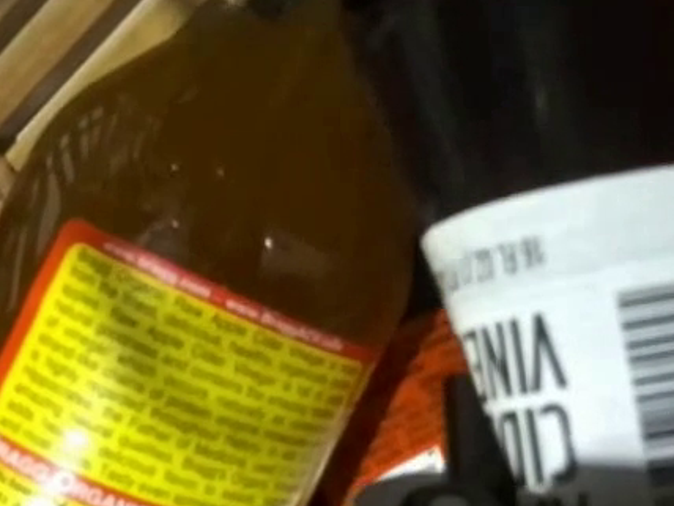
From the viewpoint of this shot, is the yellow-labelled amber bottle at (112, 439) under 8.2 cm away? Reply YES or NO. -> NO
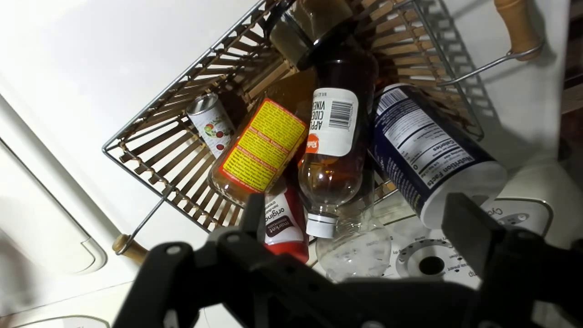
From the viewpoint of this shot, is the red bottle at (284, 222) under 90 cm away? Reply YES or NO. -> YES
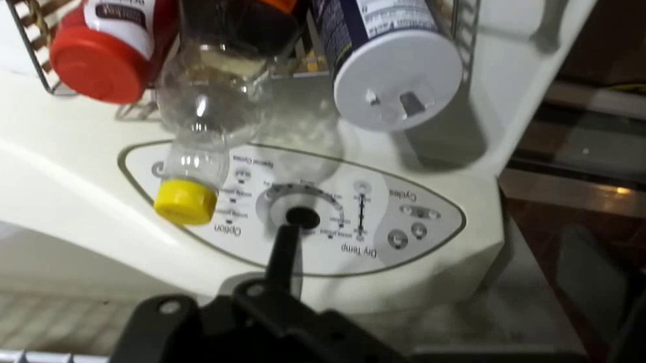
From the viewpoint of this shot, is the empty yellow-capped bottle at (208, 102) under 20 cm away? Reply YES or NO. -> NO
